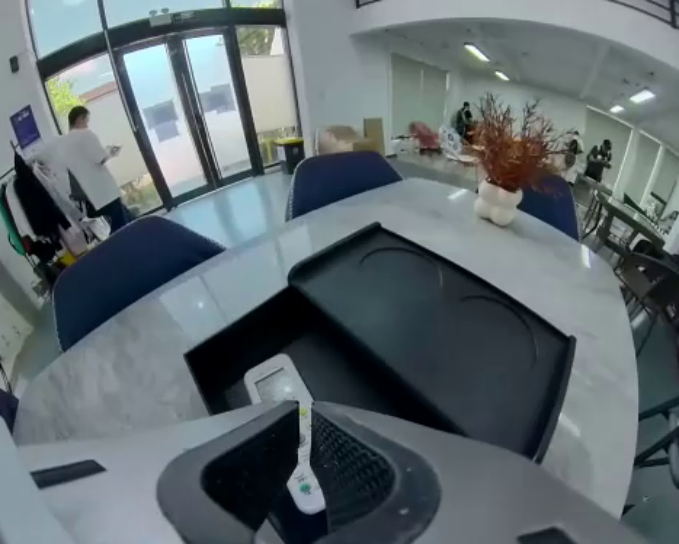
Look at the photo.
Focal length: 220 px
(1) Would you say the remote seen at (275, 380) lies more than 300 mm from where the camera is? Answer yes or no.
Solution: No
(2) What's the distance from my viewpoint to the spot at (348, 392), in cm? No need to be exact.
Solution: 19 cm
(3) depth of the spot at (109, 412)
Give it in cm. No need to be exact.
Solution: 14 cm
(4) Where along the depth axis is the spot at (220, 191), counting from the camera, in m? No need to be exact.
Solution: 3.31 m
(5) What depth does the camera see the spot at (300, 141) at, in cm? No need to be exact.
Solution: 327 cm
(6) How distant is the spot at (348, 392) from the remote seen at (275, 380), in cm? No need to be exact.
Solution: 7 cm
